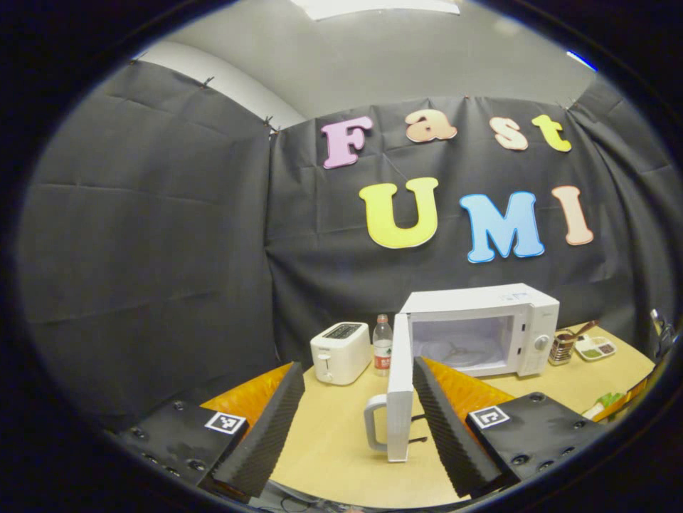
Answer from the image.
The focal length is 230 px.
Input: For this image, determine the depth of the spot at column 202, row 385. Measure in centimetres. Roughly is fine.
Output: 61 cm from the camera.
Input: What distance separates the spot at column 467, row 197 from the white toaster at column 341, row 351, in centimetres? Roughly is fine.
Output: roughly 84 cm
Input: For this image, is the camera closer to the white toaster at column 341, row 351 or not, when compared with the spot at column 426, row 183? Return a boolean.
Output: True
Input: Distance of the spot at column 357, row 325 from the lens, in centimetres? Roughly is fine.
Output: 77 cm, roughly.
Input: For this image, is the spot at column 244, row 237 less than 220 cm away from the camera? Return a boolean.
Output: True
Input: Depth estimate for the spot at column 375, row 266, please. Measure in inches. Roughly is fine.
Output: Around 38 in.
